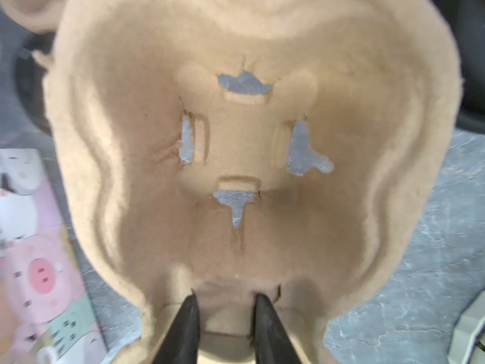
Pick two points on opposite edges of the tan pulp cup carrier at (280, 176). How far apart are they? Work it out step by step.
True size ≈ 9.9 cm
Endpoints: (63, 176), (435, 176)
Size in the image = 435 - 63 = 372 px
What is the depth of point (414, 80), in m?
0.061
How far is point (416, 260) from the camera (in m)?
0.217
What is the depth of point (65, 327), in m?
0.219
